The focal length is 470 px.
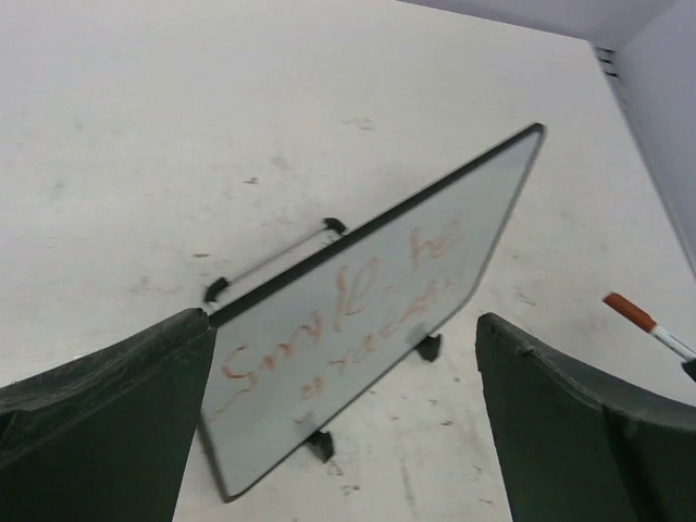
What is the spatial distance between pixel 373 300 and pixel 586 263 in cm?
43.0

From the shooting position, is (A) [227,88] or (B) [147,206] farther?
(A) [227,88]

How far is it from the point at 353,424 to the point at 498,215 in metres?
0.218

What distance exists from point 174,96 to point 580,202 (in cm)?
53.4

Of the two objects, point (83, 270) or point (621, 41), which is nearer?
point (83, 270)

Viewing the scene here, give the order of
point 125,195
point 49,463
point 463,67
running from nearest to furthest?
point 49,463 < point 125,195 < point 463,67

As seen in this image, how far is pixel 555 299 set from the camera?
0.564 meters

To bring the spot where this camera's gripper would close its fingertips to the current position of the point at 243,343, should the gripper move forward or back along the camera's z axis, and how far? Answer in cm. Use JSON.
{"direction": "forward", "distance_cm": 6.9}

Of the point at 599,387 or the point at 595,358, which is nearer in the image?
the point at 599,387

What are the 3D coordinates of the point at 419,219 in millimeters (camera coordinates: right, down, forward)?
(42, -24, 273)

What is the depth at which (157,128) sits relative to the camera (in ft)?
1.447

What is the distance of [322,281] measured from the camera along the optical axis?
237 mm

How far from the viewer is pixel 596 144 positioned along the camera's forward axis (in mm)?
717

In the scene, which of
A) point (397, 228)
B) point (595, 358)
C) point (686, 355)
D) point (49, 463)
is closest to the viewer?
point (49, 463)

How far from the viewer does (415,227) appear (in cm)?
27.7

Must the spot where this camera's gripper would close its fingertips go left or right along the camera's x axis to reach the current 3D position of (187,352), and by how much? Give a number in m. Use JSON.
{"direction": "left", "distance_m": 0.041}

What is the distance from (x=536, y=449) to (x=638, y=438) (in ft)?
0.128

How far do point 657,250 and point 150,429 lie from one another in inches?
30.15

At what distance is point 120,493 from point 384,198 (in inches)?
17.60

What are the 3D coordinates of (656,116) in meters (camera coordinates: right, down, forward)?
(0.545, -0.254, 0.815)

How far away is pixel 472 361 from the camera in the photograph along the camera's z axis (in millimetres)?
485

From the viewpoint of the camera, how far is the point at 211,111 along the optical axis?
18.56 inches

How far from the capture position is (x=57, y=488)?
0.075m

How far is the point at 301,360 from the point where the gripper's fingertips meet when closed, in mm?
135

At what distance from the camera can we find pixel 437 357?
0.454m

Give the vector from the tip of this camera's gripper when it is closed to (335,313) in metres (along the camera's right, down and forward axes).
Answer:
(-0.005, 0.011, 0.120)

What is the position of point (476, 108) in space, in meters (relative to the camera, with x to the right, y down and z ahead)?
(0.175, -0.207, 0.636)
